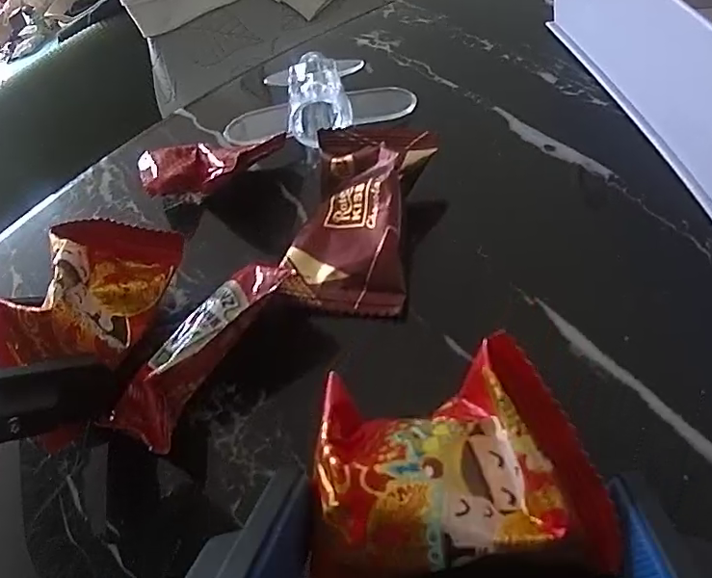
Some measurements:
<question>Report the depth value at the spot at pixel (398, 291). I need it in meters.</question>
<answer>About 0.170 meters.</answer>
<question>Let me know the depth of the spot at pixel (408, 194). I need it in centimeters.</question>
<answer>The camera is 20.0 centimeters from the spot at pixel (408, 194).</answer>
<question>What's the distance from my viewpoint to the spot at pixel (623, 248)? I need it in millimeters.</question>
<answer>Around 166 millimeters.</answer>
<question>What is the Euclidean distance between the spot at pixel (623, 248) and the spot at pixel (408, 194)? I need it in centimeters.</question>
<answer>It's about 7.4 centimeters.</answer>
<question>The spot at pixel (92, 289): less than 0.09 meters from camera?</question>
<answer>No</answer>
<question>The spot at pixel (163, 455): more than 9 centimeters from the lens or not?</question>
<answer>Yes</answer>
